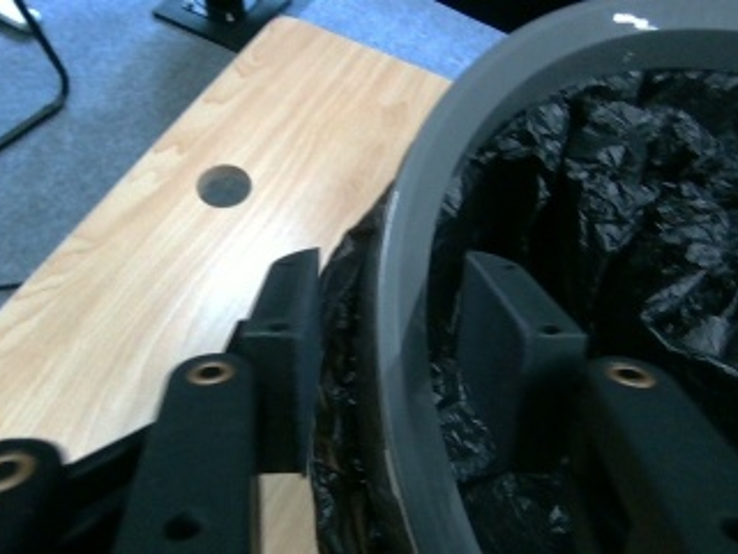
### What is the depth value of the black bin liner at column 665, row 208? (Unit: millimeters) Roughly is fine. Say it as you would aloud.
one hundred forty-nine millimetres

### Give me the range from the camera to the point at column 102, row 162. (Unit: millimeters) Roughly is fine. Say it as you would aloud.
one thousand one hundred eighty-five millimetres

### What's the camera's distance to the point at column 72, row 338? (Unit: millimeters) Roughly is fine. Say it as you would aloud.
three hundred seventy-nine millimetres

### What's the straight distance from the point at column 538, row 338 over to the black bin liner at column 665, row 208? (Unit: millimeters) Roughly is fine. Say it as you would aloud.
one hundred one millimetres

### How far off is the point at column 610, row 248 from the point at column 718, row 75? (Unit: millimeters) Roughly is fine. Say it as you would aloud.
ninety-two millimetres

### how about the point at column 100, row 266, is it farther than 600 millimetres from the camera
Write 1 for yes and 0 for no.
0

